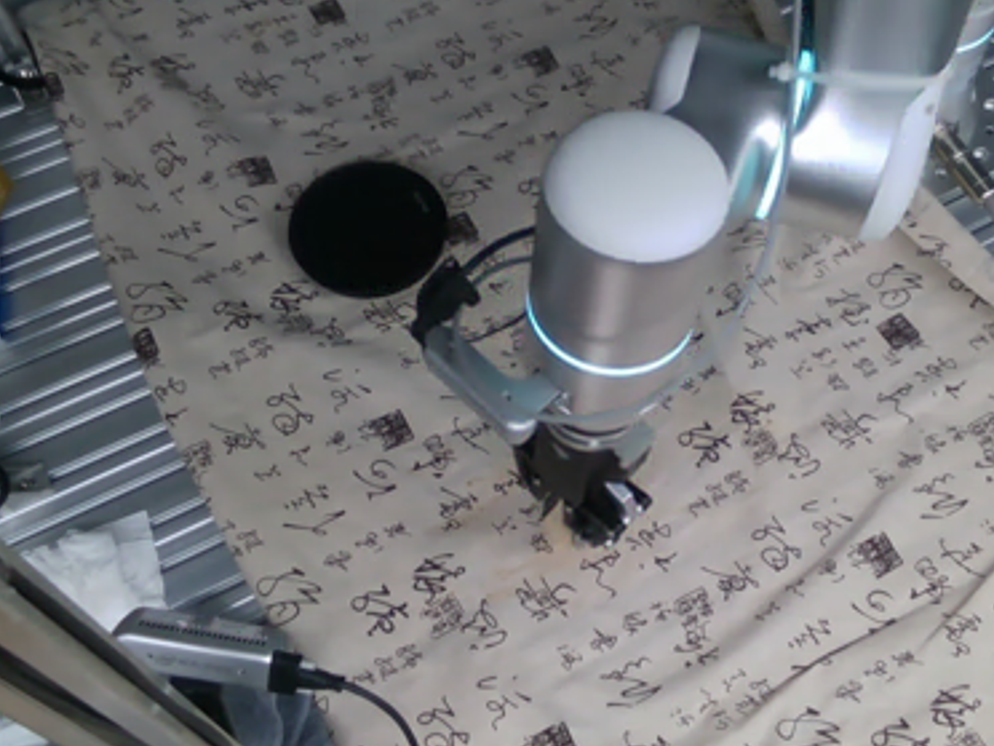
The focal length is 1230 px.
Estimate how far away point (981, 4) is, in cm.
103.2
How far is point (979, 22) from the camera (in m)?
1.055
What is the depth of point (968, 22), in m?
1.050
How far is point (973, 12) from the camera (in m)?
1.038
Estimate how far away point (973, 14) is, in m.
1.042
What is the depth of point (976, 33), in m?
1.068
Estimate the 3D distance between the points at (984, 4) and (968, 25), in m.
0.024
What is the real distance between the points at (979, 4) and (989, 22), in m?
0.042
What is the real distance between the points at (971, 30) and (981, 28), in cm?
1.2
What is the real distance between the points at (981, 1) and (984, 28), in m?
0.044
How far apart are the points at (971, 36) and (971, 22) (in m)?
0.020
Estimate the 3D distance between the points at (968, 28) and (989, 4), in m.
0.027
